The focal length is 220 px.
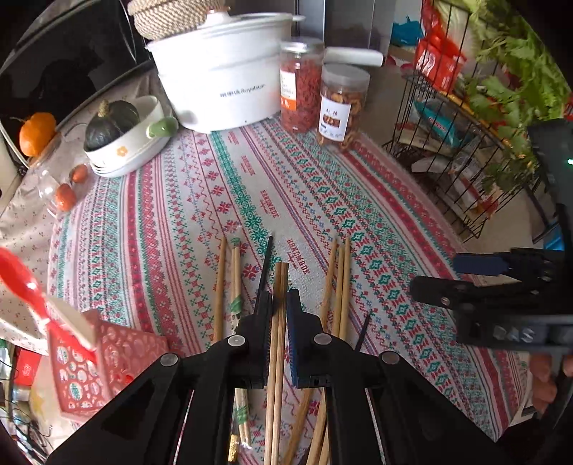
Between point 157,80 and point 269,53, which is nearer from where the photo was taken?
point 269,53

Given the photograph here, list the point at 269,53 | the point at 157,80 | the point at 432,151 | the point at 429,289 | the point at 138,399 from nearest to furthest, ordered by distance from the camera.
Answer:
the point at 138,399
the point at 429,289
the point at 269,53
the point at 432,151
the point at 157,80

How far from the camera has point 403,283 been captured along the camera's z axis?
19.9cm

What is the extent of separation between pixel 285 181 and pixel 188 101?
0.20m

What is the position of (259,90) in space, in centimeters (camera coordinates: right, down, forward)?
(-2.9, -22.0, 26.4)

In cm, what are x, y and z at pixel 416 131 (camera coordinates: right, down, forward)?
(29.7, -23.9, 36.8)

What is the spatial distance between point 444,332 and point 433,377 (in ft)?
0.16

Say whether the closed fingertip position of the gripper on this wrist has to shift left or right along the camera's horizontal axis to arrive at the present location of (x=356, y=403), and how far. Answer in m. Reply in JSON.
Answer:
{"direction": "right", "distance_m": 0.021}

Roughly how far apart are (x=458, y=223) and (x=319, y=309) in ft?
1.45

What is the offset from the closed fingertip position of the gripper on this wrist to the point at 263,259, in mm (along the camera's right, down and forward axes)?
(-16, -16, 90)

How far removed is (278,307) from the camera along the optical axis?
0.12 metres

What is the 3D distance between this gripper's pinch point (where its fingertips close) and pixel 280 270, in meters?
0.02

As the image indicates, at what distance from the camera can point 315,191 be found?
259mm

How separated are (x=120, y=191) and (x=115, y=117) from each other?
12.2 centimetres

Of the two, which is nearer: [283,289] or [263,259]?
[283,289]

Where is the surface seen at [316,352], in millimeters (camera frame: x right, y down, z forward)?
(13, 40, 72)

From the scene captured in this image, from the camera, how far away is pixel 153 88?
0.42 meters

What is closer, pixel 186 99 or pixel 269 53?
pixel 269 53

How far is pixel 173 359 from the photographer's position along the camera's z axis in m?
0.06

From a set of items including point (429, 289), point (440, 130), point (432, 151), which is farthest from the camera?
point (432, 151)

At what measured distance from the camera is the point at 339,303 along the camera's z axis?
0.19m

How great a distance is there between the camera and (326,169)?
27.7 cm

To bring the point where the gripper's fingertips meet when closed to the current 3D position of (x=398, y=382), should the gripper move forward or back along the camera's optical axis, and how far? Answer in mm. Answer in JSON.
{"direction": "back", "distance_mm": 80}

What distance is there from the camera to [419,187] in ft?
0.85

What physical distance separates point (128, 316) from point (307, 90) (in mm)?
360

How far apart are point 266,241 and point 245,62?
9.38 inches

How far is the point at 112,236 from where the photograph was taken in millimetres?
238
